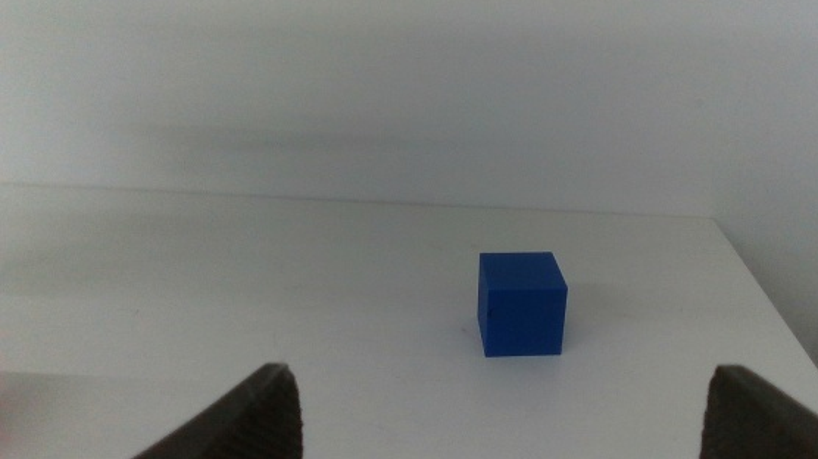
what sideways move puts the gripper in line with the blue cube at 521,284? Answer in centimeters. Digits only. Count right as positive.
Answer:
2.6
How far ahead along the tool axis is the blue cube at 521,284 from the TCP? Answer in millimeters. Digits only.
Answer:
277
